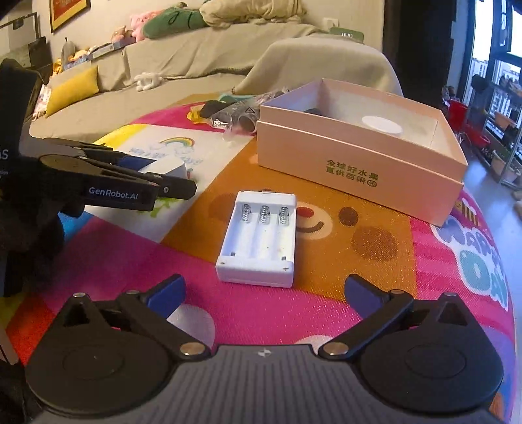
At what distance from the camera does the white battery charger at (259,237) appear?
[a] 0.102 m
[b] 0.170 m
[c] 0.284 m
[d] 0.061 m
b
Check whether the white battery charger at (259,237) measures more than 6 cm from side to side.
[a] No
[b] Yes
a
